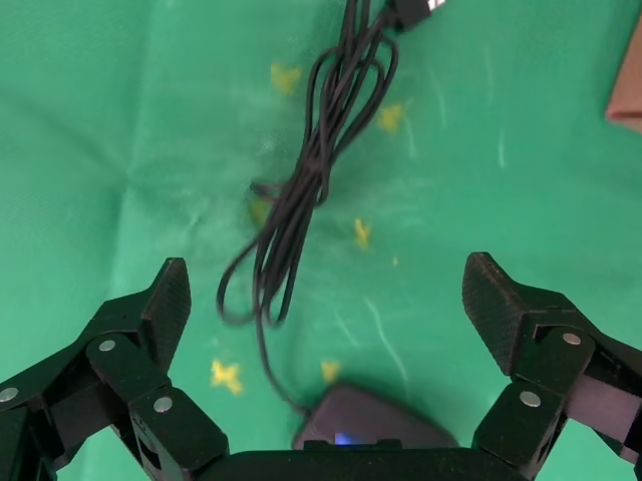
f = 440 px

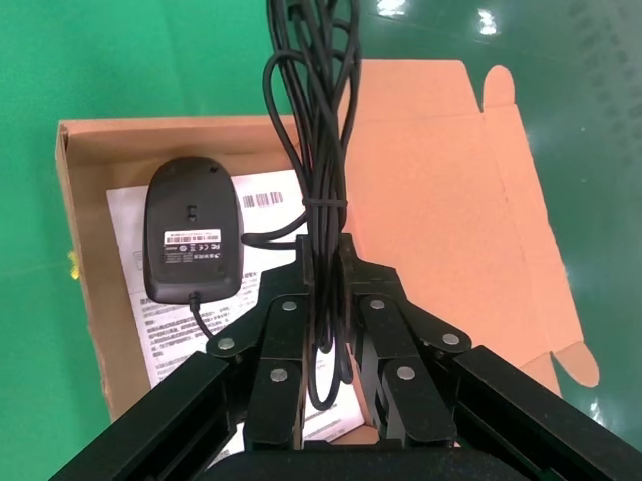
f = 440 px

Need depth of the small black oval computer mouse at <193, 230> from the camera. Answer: 25.8 centimeters
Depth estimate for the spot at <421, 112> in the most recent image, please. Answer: 38.4 centimeters
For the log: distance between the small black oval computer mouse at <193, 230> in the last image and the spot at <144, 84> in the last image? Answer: 12.1 centimeters
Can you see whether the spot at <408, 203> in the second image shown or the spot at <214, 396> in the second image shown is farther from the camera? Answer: The spot at <408, 203> in the second image shown
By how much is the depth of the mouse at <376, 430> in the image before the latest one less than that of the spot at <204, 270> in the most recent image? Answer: 5.2 centimeters
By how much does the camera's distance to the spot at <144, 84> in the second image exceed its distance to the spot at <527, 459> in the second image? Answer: 21.6 centimeters
